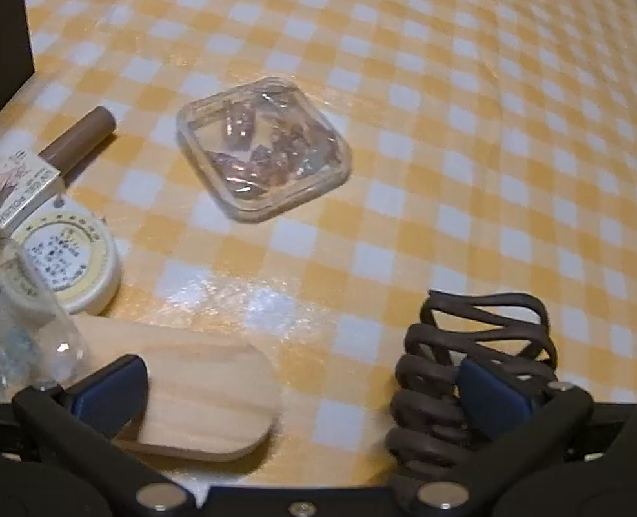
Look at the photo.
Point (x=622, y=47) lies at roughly 397 mm from the camera.
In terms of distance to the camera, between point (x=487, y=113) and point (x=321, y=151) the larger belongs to point (x=487, y=113).
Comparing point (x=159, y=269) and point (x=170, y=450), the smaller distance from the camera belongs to point (x=170, y=450).
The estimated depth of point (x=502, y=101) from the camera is 300 mm.
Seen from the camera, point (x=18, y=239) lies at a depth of 172 mm.
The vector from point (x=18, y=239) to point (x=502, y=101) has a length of 300 mm.
